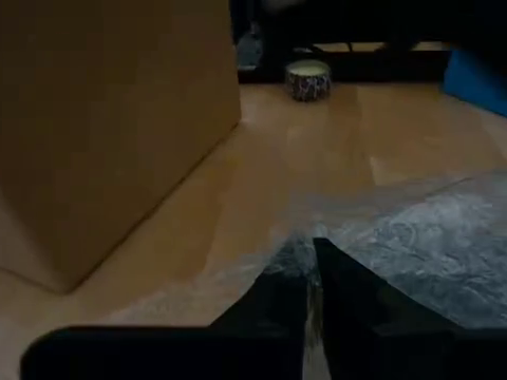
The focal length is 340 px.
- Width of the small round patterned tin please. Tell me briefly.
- Probably around 2.3 inches.
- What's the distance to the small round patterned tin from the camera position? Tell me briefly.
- Roughly 17.1 inches from the viewpoint.
